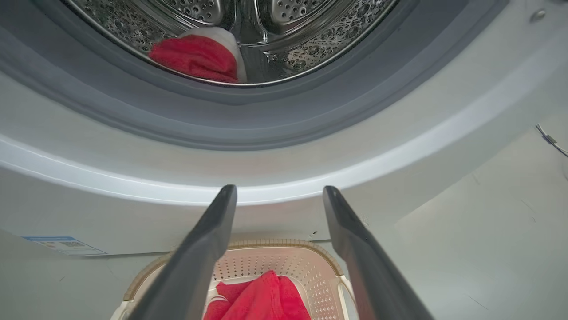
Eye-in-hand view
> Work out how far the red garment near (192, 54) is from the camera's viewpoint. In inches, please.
Maybe 7.1 in.
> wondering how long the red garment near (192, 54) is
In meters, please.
About 0.071 m.
